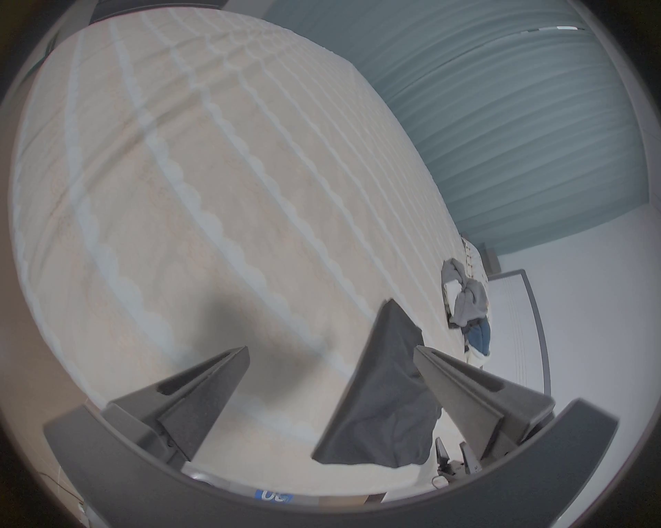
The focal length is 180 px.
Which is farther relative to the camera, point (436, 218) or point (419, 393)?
point (436, 218)

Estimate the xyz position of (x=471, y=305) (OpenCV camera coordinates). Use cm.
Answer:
(39.8, 11.4, 41.4)

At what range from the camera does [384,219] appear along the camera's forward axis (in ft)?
1.038

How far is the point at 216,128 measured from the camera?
0.136m

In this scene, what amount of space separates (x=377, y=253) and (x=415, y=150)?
97.5cm

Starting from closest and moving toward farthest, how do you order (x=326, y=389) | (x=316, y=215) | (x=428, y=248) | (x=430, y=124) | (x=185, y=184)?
(x=185, y=184), (x=326, y=389), (x=316, y=215), (x=428, y=248), (x=430, y=124)

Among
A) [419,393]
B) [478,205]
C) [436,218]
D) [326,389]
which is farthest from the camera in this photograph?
[478,205]

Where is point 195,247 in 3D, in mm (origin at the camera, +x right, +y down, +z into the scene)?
(-97, -12, 110)

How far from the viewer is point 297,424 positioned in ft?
0.397

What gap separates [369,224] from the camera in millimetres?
276

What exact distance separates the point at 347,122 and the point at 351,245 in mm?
315

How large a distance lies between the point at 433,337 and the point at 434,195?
770 millimetres

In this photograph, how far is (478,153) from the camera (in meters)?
0.970

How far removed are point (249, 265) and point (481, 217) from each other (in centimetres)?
184.2

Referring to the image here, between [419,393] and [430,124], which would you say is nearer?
[419,393]

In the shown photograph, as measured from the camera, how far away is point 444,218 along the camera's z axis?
0.843 metres

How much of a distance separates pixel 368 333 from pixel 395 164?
0.492m

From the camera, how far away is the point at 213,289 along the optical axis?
0.112 m

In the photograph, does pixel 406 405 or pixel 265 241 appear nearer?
pixel 265 241

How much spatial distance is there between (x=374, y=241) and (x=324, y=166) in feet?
0.441

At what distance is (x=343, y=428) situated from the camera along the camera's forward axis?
137 millimetres

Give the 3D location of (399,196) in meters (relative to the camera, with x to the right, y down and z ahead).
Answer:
(0.171, -0.168, 0.408)

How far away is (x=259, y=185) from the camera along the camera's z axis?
16.1cm
